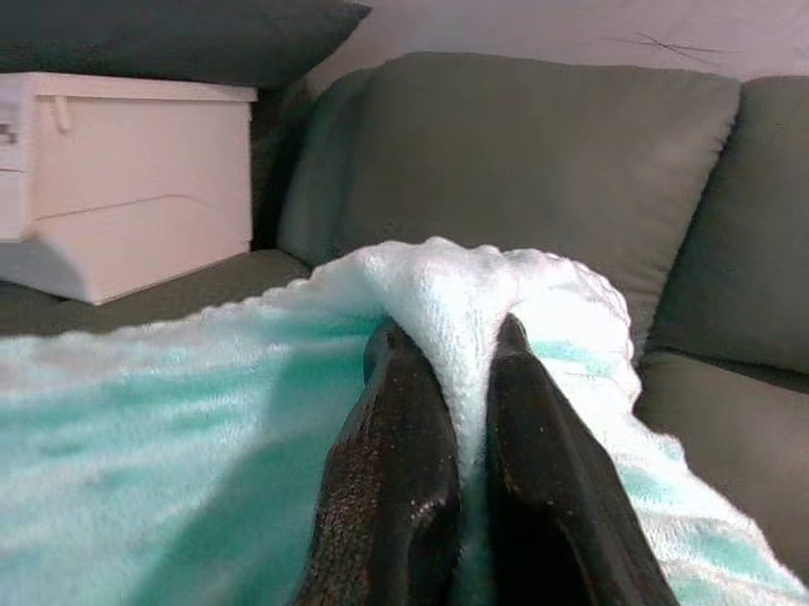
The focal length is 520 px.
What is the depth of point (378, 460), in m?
0.06
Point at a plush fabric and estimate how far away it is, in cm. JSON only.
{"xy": [636, 142], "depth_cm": 65.3}
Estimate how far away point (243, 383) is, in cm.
11.1
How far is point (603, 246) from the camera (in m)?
0.67
